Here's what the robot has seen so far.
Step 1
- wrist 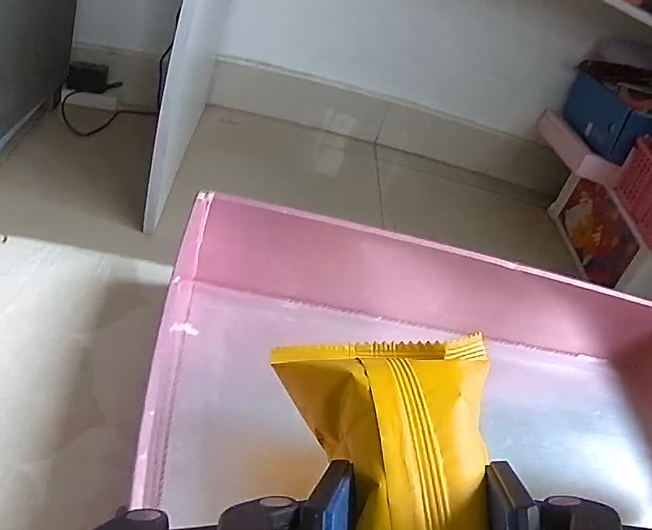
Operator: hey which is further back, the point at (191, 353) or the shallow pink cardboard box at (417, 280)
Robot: The shallow pink cardboard box at (417, 280)
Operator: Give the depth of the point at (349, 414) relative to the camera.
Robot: 136 mm
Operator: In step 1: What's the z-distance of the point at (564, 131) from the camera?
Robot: 990 mm
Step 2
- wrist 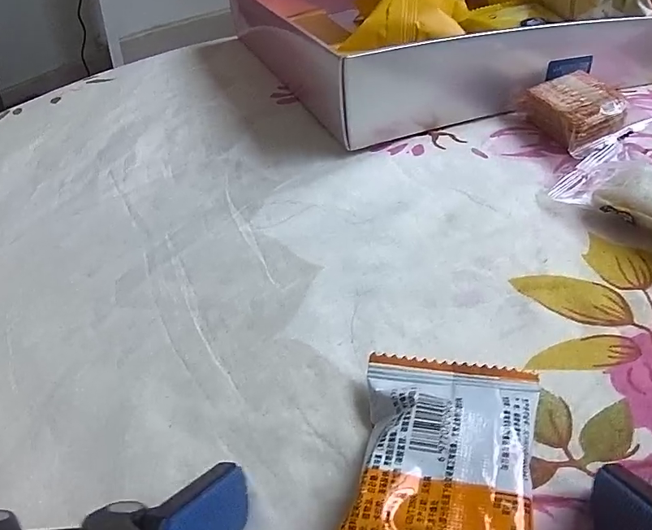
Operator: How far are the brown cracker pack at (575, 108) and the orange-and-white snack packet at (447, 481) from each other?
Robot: 190 mm
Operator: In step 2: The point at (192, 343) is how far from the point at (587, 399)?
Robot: 124 mm
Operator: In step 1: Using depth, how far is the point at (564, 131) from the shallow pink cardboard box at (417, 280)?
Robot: 857 mm
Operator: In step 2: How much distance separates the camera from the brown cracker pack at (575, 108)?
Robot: 253 mm
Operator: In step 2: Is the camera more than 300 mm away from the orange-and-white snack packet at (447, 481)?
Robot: No
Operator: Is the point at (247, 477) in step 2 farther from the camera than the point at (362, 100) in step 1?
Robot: No
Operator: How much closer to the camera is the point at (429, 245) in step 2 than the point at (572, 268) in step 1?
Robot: 776 mm
